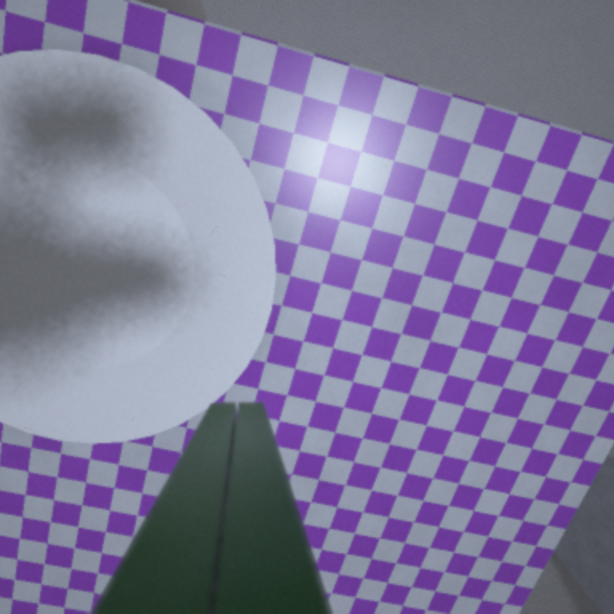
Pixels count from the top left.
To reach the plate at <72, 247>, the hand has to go left.
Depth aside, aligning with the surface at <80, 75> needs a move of 9 cm to the left and 11 cm up.
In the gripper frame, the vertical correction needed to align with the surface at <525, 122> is 8 cm up.
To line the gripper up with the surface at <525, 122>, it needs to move 17 cm to the right.
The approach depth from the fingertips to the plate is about 19 cm.
